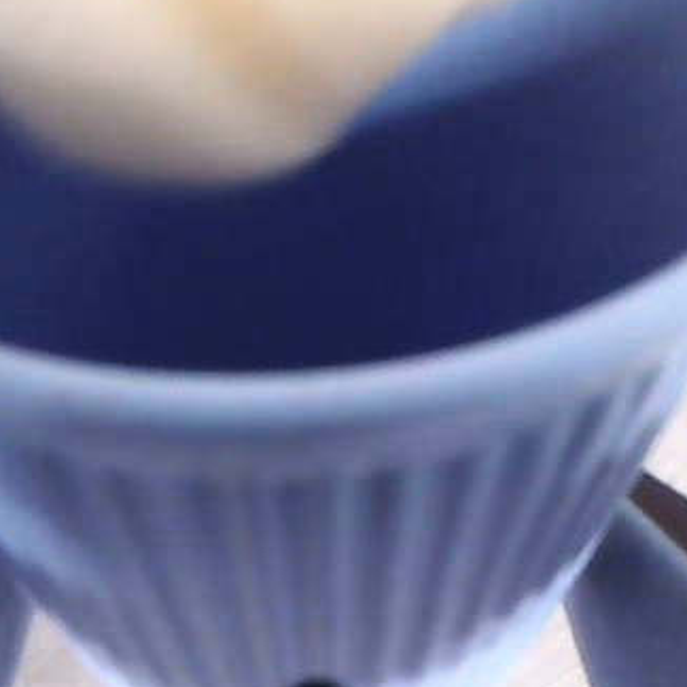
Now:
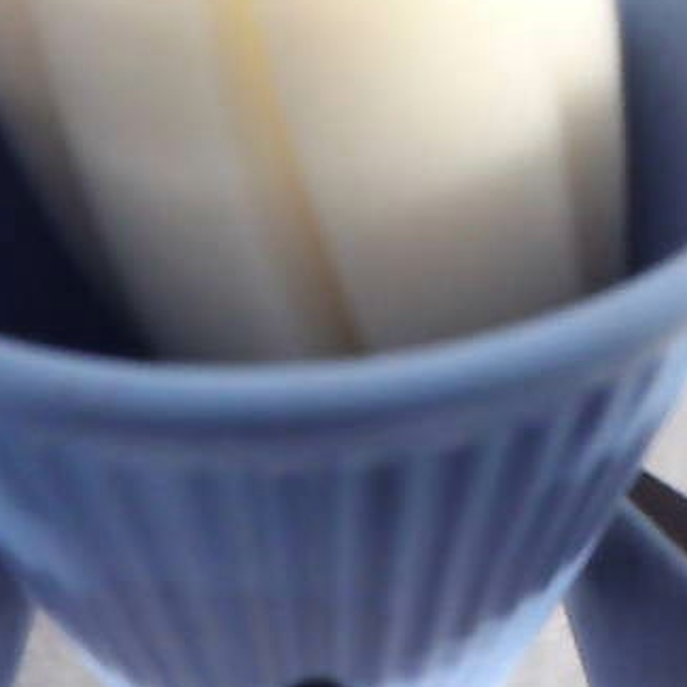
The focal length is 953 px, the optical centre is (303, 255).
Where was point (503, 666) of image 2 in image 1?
on the gripper
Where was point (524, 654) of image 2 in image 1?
on the gripper
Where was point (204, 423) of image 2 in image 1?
moved
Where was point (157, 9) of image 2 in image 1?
out of view
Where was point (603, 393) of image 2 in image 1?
on the gripper
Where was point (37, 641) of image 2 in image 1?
on the gripper
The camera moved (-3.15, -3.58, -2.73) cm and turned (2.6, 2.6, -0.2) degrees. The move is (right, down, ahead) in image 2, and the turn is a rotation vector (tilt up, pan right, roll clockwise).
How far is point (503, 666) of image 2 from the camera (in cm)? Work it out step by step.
Same point in image 1: it moves with the camera, so can't triangulate
Estimated depth ≈ 5.8 cm
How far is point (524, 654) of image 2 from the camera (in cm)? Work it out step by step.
Same point in image 1: it moves with the camera, so can't triangulate
Estimated depth ≈ 5.7 cm
